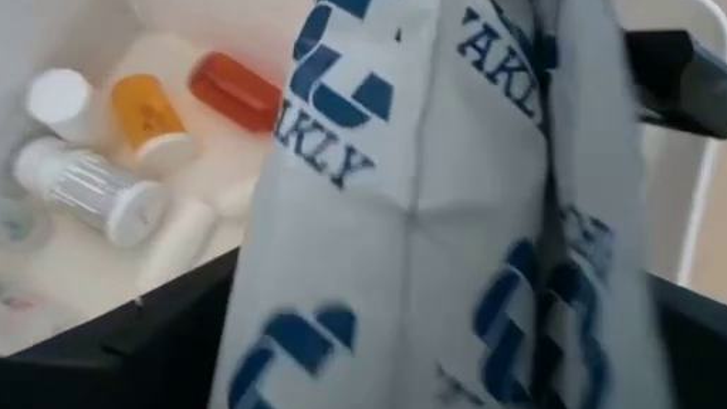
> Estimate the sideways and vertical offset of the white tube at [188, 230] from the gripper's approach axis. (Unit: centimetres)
The gripper should go 13.3 cm left and 9.1 cm down.
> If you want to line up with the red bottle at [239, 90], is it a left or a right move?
Confirmed: left.
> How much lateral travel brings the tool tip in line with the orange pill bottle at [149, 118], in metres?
0.168 m left or so.
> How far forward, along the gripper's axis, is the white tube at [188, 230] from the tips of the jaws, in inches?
8.2 in more.
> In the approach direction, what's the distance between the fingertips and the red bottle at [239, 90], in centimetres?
The red bottle at [239, 90] is 27.1 cm ahead.
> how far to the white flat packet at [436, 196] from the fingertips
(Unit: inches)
1.9 in.
